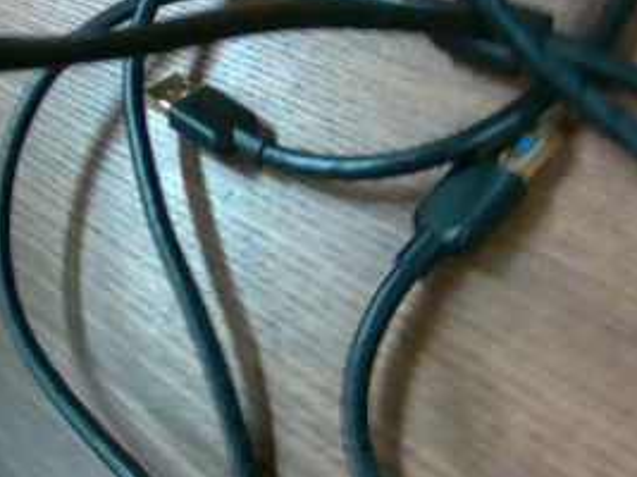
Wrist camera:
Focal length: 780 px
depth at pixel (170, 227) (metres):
0.19
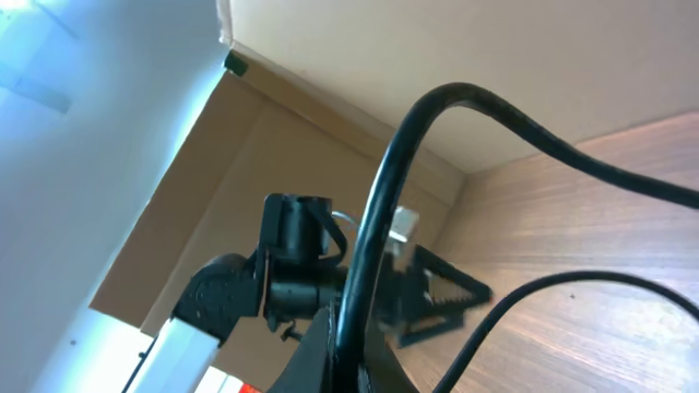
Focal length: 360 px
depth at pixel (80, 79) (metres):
1.79
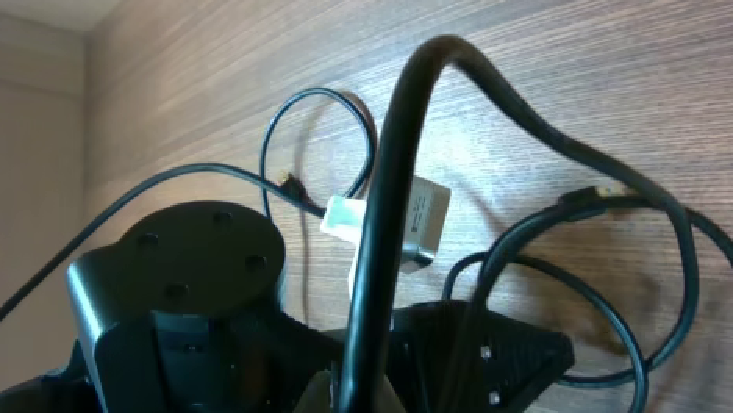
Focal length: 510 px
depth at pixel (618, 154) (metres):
0.27
